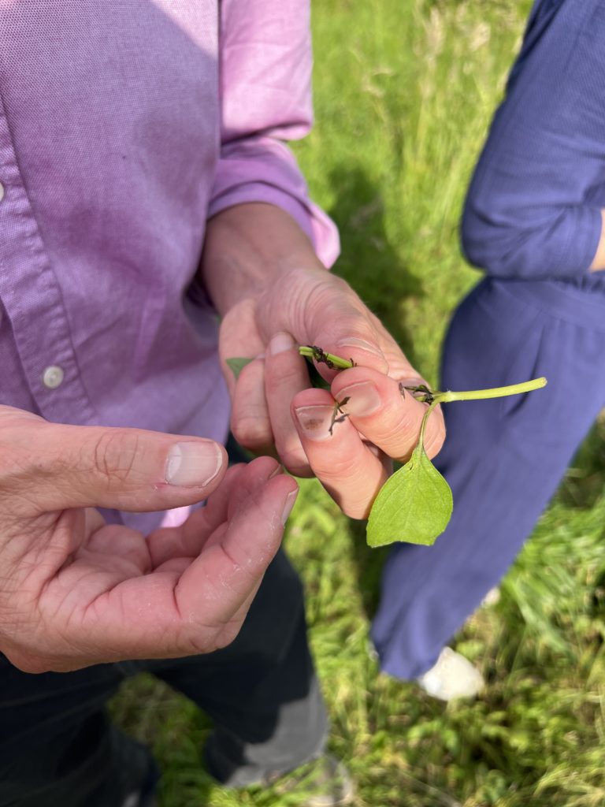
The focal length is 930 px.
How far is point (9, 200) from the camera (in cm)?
75.1
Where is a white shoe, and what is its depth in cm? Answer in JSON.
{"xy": [451, 677], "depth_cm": 141.4}
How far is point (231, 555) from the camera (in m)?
0.722
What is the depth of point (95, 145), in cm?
78.2
